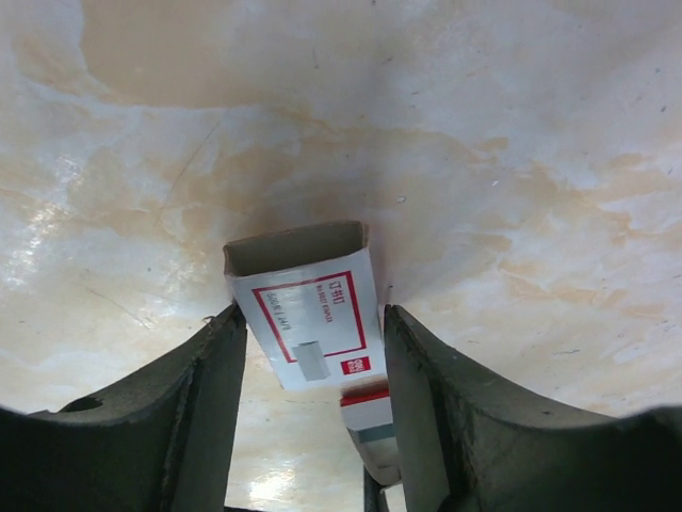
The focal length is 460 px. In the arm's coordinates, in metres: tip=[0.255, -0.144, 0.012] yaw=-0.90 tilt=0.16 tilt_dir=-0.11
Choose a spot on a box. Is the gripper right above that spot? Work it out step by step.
Box: at (297, 271)
Where the gripper would land: (313, 315)
Error right in the image ≈ -0.005 m
Error up in the image ≈ 0.032 m
Image right, in the arm's axes = (cos(yaw), sin(yaw)) = (cos(-0.90), sin(-0.90)) = (0.622, -0.783)
Image up, in the arm's axes = (-sin(yaw), cos(yaw)) = (0.783, 0.622)
Move = error right * image right + error up * image up = -0.005 * (0.622, -0.783) + 0.032 * (0.783, 0.622) = (0.022, 0.024) m
Goal = tip + move = (0.255, -0.144) + (0.022, 0.024) = (0.277, -0.120) m
Length of the move = sqrt(0.022^2 + 0.024^2) = 0.033 m
Lined up (within 0.02 m)? 0.033 >= 0.02, so no
